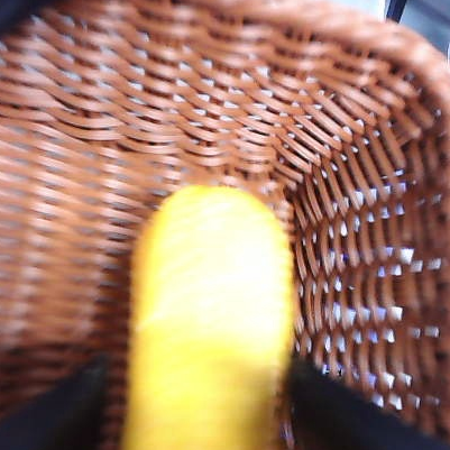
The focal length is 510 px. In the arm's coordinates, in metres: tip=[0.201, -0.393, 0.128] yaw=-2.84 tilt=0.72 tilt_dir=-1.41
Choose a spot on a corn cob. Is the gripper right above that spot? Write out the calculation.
Corn cob: pixel (205, 345)
Where the gripper would land: (197, 370)
Gap right in the image ≈ -0.001 m
Gap up in the image ≈ 0.003 m
Image right, in the arm's axes = (cos(yaw), sin(yaw)) = (cos(-2.84), sin(-2.84)) = (-0.955, -0.297)
Image up, in the arm's axes = (-sin(yaw), cos(yaw)) = (0.297, -0.955)
Move = gap right × image right + gap up × image up = -0.001 × (-0.955, -0.297) + 0.003 × (0.297, -0.955) = (0.002, -0.003) m
New position = tip + move = (0.201, -0.393) + (0.002, -0.003) = (0.203, -0.396) m
Length of the move = √(0.002² + (-0.003)²) = 0.004 m
Lined up (within 0.02 m)? 0.004 < 0.02, so yes
